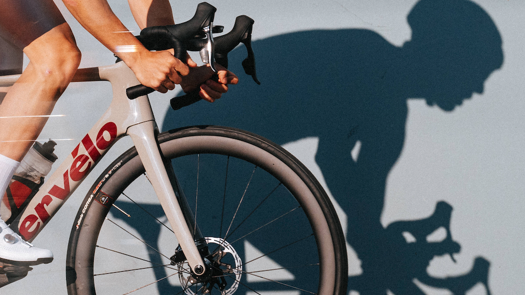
### Determine the physical width of the down tube located at <68, 176>. Tell me briefly.
Probably around 0.07 metres.

### Work out how long the water bottle is. Answer in a sentence.
That's around 0.23 metres.

### Looking at the picture, what's the actual width of the water bottle? Tell me briefly.
0.07 metres

